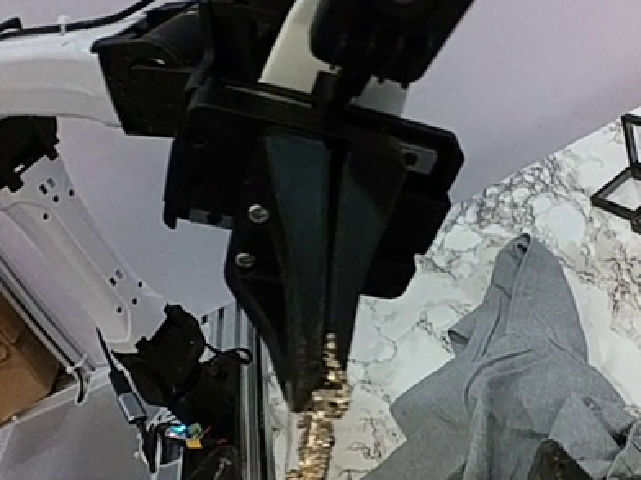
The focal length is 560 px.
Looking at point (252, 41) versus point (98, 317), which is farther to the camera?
point (98, 317)

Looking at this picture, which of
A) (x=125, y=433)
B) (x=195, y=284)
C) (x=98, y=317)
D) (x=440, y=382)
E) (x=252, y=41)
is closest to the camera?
(x=252, y=41)

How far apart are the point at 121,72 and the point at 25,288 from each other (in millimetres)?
608

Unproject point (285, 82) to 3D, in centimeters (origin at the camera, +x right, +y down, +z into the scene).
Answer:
(-1.3, -5.4, 18.7)

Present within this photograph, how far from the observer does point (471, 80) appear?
0.67 meters

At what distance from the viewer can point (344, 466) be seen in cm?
45.6

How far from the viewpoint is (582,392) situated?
0.37 metres

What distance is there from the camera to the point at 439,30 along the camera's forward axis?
0.14 meters

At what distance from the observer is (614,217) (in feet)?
1.74

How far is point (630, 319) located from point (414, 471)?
0.22 meters

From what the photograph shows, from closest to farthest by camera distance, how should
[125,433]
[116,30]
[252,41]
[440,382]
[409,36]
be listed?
[409,36], [252,41], [116,30], [440,382], [125,433]

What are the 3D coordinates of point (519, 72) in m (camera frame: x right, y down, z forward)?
(0.257, -0.216, 0.670)

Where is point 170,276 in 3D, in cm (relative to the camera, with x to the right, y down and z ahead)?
(-21.3, 5.4, 77.9)

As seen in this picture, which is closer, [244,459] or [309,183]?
[309,183]

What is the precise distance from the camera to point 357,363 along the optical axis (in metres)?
0.56

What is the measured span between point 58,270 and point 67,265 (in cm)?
1.4

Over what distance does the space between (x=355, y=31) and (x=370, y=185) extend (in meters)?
0.05

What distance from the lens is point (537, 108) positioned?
0.70 m

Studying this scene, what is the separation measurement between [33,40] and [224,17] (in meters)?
0.17

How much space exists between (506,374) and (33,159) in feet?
1.38

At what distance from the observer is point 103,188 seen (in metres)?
0.70

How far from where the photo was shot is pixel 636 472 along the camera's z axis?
26.9 centimetres

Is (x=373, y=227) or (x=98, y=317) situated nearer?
(x=373, y=227)
